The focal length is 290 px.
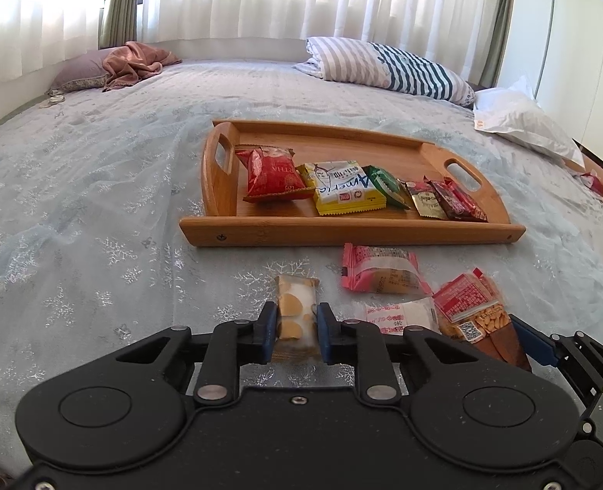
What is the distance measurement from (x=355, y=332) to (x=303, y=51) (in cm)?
166.1

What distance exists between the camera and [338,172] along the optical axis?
0.29 metres

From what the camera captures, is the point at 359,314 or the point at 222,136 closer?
the point at 359,314

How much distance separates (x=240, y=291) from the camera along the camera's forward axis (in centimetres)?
18.7

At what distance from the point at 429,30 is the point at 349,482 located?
195.4cm

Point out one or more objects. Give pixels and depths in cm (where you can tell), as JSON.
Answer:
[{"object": "white pillow", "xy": [525, 119], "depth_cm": 74.0}, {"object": "wooden tray", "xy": [339, 231], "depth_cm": 22.5}, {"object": "pink cloth", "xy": [135, 65], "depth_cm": 76.3}, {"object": "small clear-wrapped biscuit packet", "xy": [297, 305]}, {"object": "pink packet", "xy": [378, 266], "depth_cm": 19.8}, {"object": "striped pillow", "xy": [389, 69], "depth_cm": 105.6}]

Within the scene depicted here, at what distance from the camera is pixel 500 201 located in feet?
0.98

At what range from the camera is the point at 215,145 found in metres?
0.28

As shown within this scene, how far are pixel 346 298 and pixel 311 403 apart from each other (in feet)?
0.46

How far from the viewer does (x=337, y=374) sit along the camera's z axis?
14.8 cm

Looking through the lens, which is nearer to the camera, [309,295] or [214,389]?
[214,389]

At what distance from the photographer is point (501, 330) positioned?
16.1cm

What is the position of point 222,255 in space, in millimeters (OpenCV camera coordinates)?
(-59, 8, 212)

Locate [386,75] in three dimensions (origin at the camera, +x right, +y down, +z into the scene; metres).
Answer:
(0.365, -0.727, 1.048)

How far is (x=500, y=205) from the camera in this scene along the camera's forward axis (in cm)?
29.6

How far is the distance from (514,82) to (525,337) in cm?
177.2

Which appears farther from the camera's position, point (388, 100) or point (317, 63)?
point (317, 63)

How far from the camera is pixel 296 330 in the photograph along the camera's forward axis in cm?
13.5
